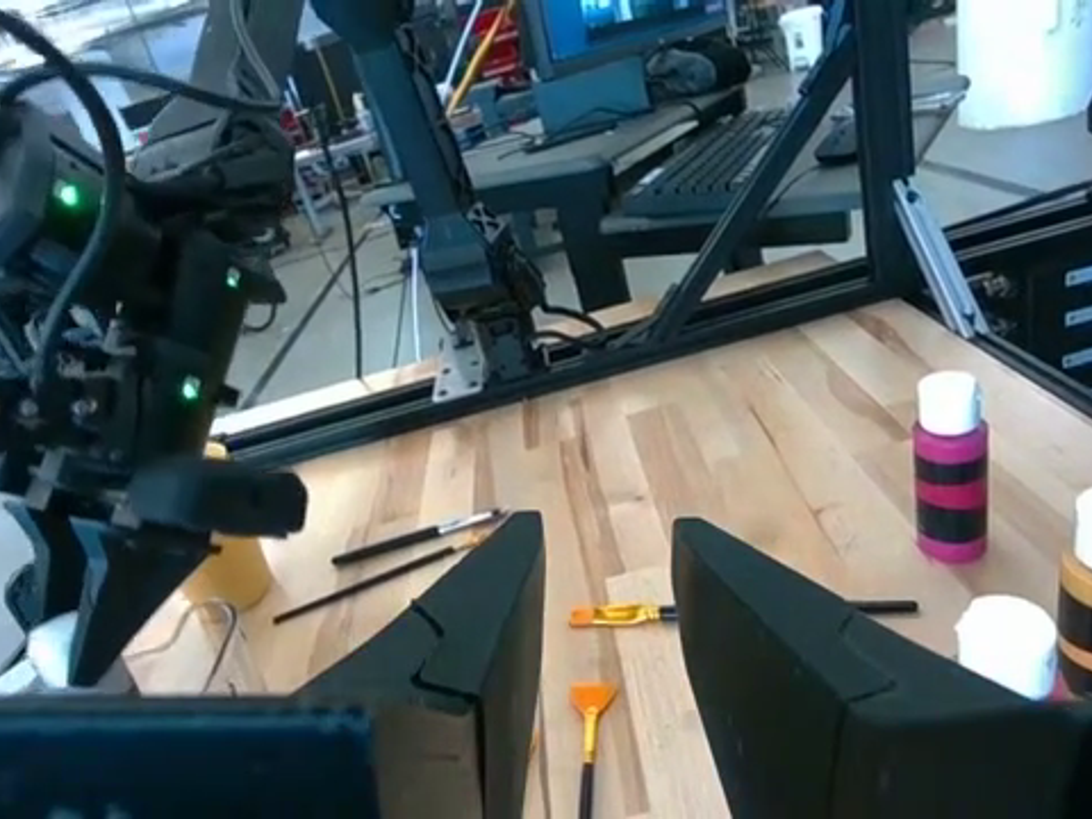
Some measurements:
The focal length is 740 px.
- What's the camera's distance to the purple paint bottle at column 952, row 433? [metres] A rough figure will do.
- 0.39 m, roughly.
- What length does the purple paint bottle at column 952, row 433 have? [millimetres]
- It's about 108 mm long.
